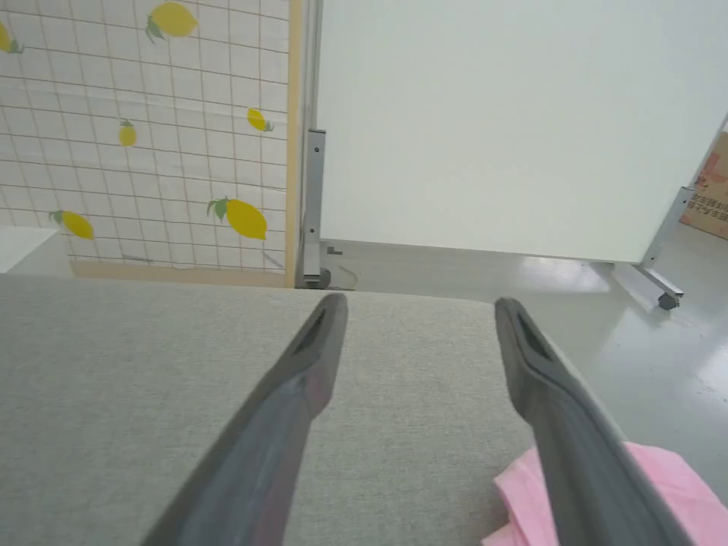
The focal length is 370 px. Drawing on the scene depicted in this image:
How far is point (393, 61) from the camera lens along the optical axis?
0.835 metres

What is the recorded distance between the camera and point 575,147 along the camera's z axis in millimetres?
953

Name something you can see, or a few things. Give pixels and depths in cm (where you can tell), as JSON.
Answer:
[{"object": "table", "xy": [73, 379], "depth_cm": 25.4}, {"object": "garment", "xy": [688, 504]}]

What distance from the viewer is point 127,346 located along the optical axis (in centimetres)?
28.5

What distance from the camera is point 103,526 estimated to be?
18.2 centimetres

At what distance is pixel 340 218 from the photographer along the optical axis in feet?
3.392

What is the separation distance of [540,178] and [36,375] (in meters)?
1.073

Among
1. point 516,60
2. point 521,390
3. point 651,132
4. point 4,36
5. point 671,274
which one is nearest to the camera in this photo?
point 521,390

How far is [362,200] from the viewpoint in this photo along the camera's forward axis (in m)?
1.010

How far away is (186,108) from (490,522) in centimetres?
77.7

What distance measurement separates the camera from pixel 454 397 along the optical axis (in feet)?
0.914

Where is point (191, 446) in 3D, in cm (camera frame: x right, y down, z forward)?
(-9.7, 9.8, 22.2)

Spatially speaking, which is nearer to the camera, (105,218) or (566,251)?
(105,218)

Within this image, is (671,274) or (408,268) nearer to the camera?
(408,268)

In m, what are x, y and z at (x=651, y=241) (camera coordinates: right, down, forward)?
(0.943, -0.103, 1.119)

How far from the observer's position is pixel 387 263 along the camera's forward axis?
114.2cm

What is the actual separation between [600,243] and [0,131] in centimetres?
148.1

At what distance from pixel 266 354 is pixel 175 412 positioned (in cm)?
7.1
